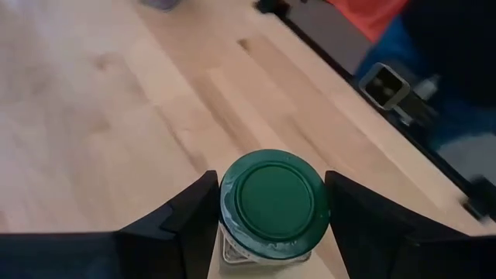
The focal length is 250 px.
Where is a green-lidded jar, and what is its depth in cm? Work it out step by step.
Pixel: (274, 208)
Edges: (275, 149), (275, 263)
Apparent span = 263 − 149 = 114 px
Physical span ≈ 4.1 cm
Depth = focal length × physical span ÷ apparent span = 250 × 4.1 ÷ 114 = 9.0 cm
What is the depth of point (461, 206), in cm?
26.2
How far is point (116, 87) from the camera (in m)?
0.27
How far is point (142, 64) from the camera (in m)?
0.29
